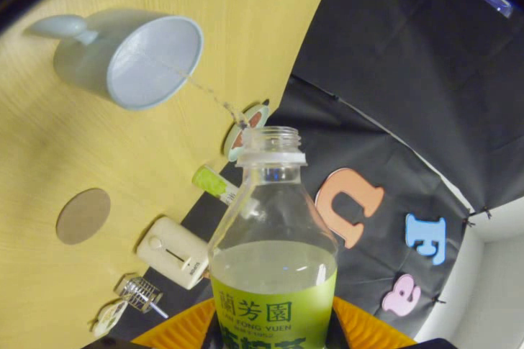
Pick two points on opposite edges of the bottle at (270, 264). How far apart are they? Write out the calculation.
Physical span ≈ 5.5 cm
Edge pixels: (209, 264), (336, 264)
Span in pixels = 336 - 209 = 127 px
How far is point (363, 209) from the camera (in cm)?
93.6
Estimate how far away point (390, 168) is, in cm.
97.4
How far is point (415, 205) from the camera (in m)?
1.008
